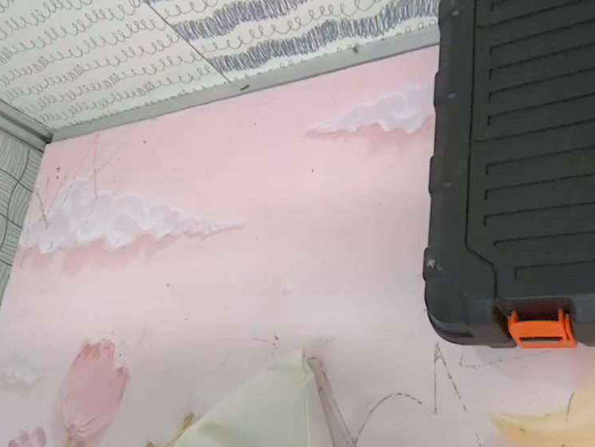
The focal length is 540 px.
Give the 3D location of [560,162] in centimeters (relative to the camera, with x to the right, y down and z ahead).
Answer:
(16.3, -3.4, 33.0)

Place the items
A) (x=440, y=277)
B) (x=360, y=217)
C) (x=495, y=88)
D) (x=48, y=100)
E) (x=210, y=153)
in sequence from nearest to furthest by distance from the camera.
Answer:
(x=440, y=277) → (x=495, y=88) → (x=360, y=217) → (x=210, y=153) → (x=48, y=100)

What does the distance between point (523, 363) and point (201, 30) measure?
0.467 metres

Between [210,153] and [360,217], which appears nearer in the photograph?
[360,217]

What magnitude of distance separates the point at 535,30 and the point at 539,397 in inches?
9.18

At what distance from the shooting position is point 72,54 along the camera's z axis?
0.721 meters

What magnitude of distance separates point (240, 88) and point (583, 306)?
1.633ft

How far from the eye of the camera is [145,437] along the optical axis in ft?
1.804

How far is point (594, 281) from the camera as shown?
29.1cm

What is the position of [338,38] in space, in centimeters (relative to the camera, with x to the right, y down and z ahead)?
(4.6, -17.7, 59.8)

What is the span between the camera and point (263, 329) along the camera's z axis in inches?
20.29

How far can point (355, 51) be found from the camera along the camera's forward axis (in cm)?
59.8

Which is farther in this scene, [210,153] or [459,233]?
[210,153]

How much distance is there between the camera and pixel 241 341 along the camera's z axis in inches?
20.64

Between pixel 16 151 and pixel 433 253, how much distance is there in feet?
2.550

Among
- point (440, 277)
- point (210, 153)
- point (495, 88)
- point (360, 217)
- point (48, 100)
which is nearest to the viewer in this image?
point (440, 277)

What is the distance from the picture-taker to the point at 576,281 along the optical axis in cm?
29.6

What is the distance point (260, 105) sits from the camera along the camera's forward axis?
634mm

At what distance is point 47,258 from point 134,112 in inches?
8.84

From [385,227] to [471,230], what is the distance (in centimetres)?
14.0

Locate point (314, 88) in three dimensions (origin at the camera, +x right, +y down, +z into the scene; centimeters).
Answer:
(2.1, -12.8, 59.5)

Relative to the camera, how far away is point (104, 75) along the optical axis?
0.747 meters

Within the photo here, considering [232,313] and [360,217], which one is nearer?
[360,217]
